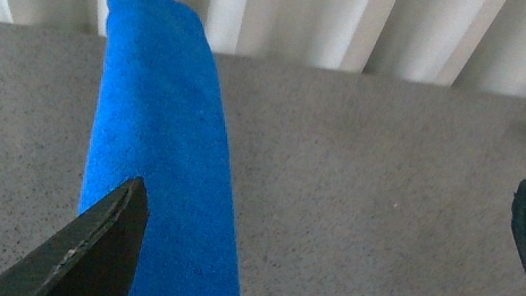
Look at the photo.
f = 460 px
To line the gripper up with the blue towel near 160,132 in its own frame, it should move 3.6 in to the left and 3.9 in down.
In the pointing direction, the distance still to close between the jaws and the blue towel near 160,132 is 6.9 in.
